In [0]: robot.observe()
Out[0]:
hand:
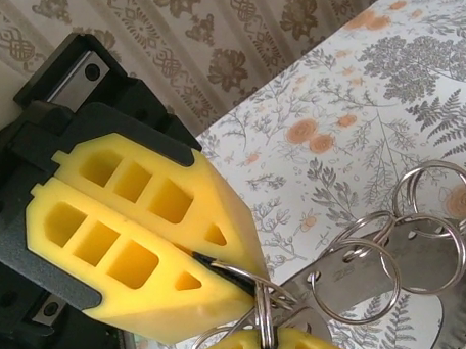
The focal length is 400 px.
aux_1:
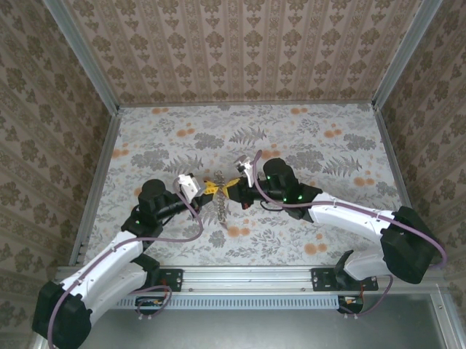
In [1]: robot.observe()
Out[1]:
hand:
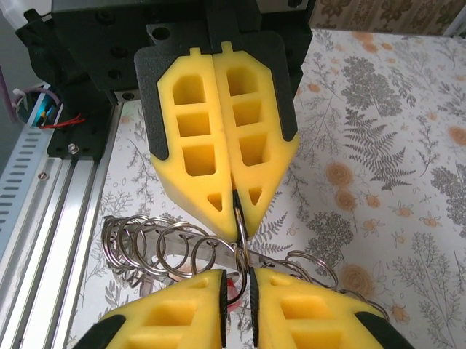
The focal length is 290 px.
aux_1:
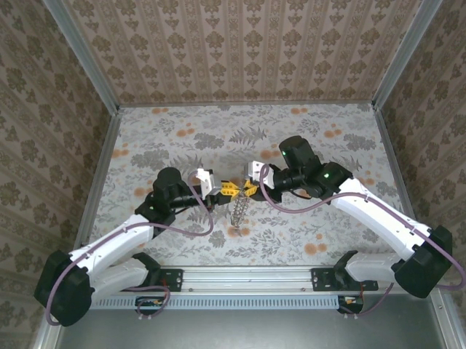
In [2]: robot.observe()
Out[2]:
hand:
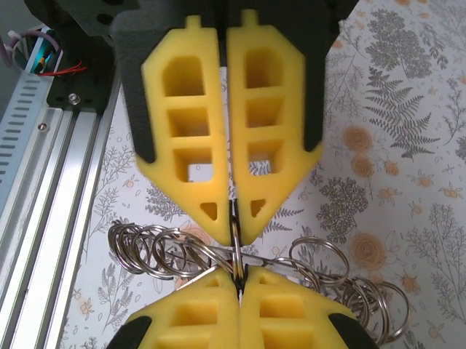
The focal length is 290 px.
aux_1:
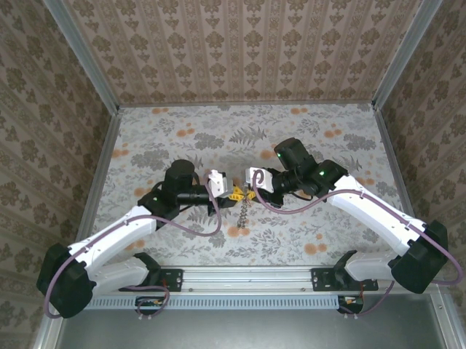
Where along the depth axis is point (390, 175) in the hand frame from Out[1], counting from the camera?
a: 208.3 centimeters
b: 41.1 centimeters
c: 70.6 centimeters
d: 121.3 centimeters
b
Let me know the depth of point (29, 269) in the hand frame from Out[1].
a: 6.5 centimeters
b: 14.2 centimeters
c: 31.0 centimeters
c
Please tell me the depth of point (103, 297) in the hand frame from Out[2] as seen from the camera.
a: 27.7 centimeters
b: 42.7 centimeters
a
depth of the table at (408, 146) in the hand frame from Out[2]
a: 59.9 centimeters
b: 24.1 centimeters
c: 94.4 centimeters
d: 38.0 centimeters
d
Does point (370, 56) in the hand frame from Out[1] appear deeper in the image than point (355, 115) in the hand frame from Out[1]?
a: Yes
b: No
a
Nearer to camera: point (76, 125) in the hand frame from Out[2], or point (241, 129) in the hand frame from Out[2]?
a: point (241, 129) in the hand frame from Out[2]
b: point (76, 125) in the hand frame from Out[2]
a
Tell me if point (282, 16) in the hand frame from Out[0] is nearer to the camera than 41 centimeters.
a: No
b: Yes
a
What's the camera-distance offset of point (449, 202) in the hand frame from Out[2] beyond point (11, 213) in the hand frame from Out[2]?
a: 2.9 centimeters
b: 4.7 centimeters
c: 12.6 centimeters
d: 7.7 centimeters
b
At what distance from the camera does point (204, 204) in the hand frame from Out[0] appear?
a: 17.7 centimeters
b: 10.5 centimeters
b
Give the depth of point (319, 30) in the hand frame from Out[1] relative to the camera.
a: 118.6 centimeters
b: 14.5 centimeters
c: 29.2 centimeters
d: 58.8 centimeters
d
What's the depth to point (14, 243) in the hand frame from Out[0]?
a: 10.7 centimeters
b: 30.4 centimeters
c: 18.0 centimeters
a
